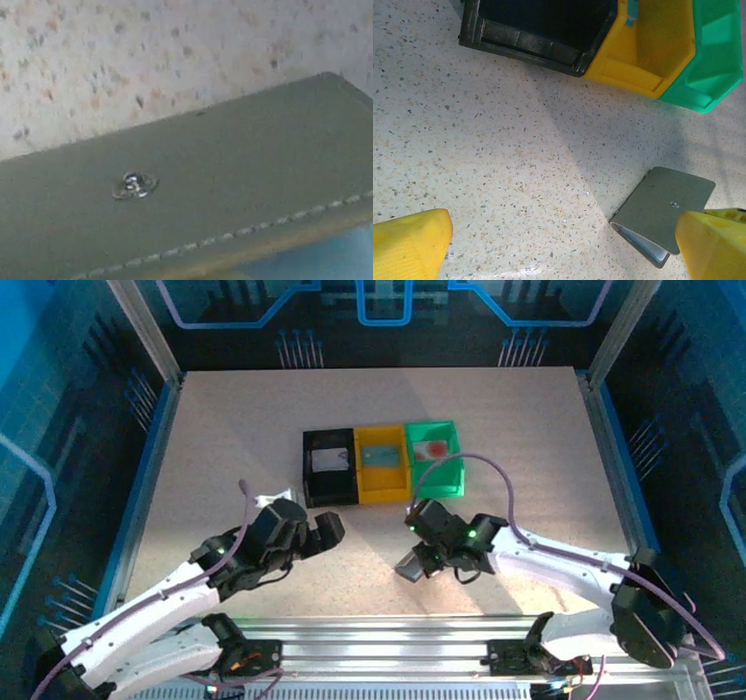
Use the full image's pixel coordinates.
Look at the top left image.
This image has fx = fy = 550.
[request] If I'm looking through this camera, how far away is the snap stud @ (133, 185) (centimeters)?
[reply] 11.7 cm
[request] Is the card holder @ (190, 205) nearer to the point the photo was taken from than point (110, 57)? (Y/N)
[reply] Y
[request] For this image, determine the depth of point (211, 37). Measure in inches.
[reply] 6.3 in
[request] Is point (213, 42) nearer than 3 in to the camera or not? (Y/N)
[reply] N
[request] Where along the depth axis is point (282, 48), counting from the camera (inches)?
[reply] 6.3 in
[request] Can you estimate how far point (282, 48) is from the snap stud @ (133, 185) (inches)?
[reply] 2.7 in
